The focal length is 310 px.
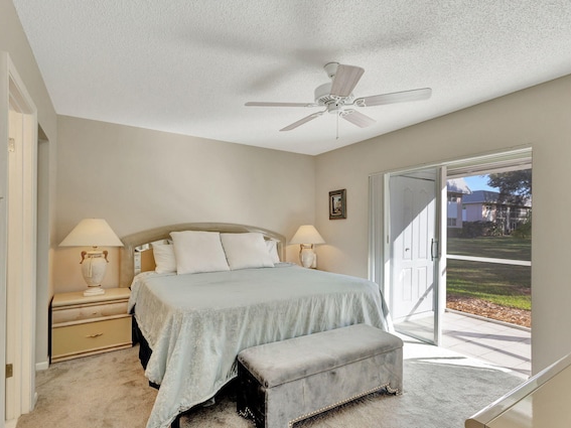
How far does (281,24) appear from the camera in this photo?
1.82m

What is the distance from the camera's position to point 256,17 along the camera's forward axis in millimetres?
1772

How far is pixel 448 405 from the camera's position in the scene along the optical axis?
2235mm

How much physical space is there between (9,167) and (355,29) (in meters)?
2.38

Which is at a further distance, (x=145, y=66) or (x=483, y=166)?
(x=483, y=166)

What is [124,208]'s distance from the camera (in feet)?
12.4

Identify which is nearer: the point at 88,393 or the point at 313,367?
the point at 313,367

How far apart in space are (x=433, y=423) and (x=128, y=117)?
393 centimetres

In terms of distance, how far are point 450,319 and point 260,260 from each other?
302 centimetres

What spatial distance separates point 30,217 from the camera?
2151 mm

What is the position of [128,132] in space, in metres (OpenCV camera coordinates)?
(-1.88, -0.98, 3.81)

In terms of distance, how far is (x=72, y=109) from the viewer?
328cm

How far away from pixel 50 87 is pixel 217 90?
4.69ft

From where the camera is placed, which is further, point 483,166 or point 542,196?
point 483,166

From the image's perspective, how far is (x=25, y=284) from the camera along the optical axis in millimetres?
2112

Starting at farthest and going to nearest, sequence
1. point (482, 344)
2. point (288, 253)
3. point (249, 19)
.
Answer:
point (288, 253), point (482, 344), point (249, 19)

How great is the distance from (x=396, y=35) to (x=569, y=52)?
1.23m

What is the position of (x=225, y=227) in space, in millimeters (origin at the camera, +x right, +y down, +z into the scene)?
(-838, 183, 4380)

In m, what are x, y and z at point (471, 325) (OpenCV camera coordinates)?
(2.60, 1.56, 4.25)

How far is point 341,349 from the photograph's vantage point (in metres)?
2.12

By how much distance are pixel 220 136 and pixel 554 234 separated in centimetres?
372

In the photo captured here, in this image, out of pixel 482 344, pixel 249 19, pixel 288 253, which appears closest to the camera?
pixel 249 19

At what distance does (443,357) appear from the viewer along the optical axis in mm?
3115
